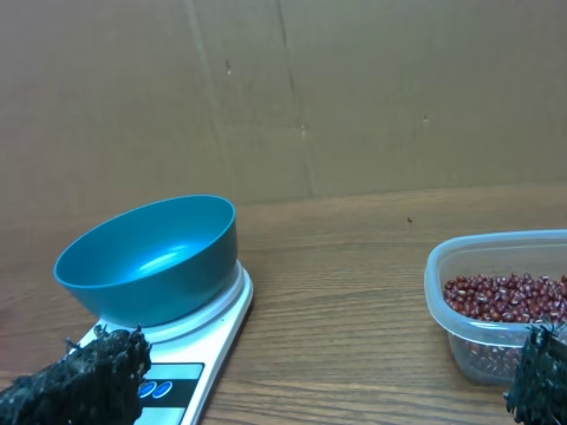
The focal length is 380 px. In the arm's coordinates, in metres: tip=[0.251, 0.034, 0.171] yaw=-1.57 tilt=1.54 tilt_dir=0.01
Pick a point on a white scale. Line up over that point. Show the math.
White scale: at (193, 341)
Where the gripper would land: below the picture
Offset right in the picture: about -0.154 m
Offset up in the picture: about 0.183 m
Picture right, in the arm's axes = (cos(yaw), sin(yaw)) = (cos(-1.57), sin(-1.57)) = (0.001, -1.000)
Picture up, in the arm's axes = (-sin(yaw), cos(yaw)) = (1.000, 0.001)
Move = offset right * picture right + offset up * picture up = -0.154 * (0.001, -1.000) + 0.183 * (1.000, 0.001) = (0.183, 0.154) m
Target = tip + move = (0.251, 0.034) + (0.183, 0.154) = (0.434, 0.188) m
Distance to move = sqrt(0.183^2 + 0.154^2) = 0.239 m
Lined up already (within 0.02 m)? 0.239 >= 0.02, so no
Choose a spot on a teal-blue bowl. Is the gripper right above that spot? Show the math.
Teal-blue bowl: at (180, 240)
Where the gripper would land: below the picture
Offset right in the picture: about -0.203 m
Offset up in the picture: about 0.311 m
Picture right, in the arm's axes = (cos(yaw), sin(yaw)) = (cos(-1.57), sin(-1.57)) = (0.001, -1.000)
Picture up, in the arm's axes = (-sin(yaw), cos(yaw)) = (1.000, 0.001)
Move = offset right * picture right + offset up * picture up = -0.203 * (0.001, -1.000) + 0.311 * (1.000, 0.001) = (0.311, 0.203) m
Target = tip + move = (0.251, 0.034) + (0.311, 0.203) = (0.562, 0.237) m
Distance to move = sqrt(0.311^2 + 0.203^2) = 0.371 m
Lined up (within 0.02 m)? 0.371 >= 0.02, so no
